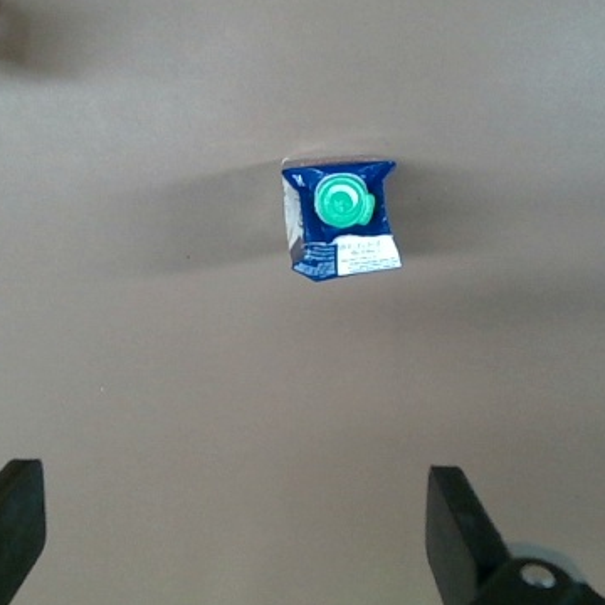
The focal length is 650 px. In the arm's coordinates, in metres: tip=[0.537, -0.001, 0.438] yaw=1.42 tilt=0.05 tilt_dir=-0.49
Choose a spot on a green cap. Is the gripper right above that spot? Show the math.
Green cap: pixel (345, 205)
Where the gripper would land: (274, 258)
Offset right in the image ≈ 0.049 m
Offset up in the image ≈ 0.060 m
Image right, in the arm's axes = (cos(yaw), sin(yaw)) = (cos(1.42), sin(1.42)) = (0.150, 0.989)
Image up, in the arm's axes = (-sin(yaw), cos(yaw)) = (-0.989, 0.150)
Move = offset right * image right + offset up * image up = 0.049 * (0.150, 0.989) + 0.060 * (-0.989, 0.150) = (-0.052, 0.057) m
Target = tip + move = (0.537, -0.001) + (-0.052, 0.057) = (0.485, 0.056) m
Length of the move = sqrt((-0.052)^2 + 0.057^2) = 0.077 m
Lined up (within 0.02 m)? 0.077 >= 0.02, so no
